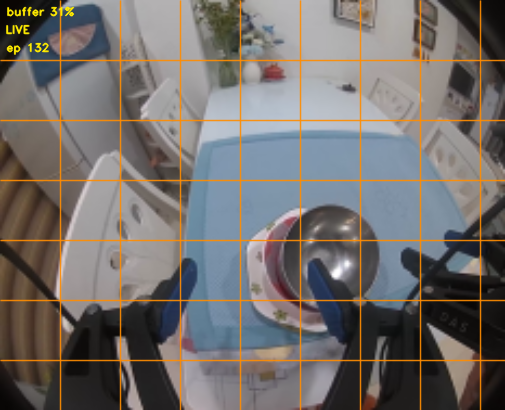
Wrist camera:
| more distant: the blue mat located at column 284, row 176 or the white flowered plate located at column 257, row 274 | blue mat |
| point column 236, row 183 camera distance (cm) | 42 |
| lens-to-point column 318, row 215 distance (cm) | 21 |
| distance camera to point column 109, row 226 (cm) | 30 |
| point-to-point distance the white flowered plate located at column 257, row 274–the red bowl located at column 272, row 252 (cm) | 5 |
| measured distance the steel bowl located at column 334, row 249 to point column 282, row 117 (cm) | 53 |
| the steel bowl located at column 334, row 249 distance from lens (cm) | 20 |
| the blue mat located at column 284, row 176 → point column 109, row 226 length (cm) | 38 |
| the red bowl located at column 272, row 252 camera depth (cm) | 24 |
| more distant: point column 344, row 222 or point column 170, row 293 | point column 344, row 222 |
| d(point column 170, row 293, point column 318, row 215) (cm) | 17 |
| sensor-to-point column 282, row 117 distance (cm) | 59 |
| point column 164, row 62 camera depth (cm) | 59 |
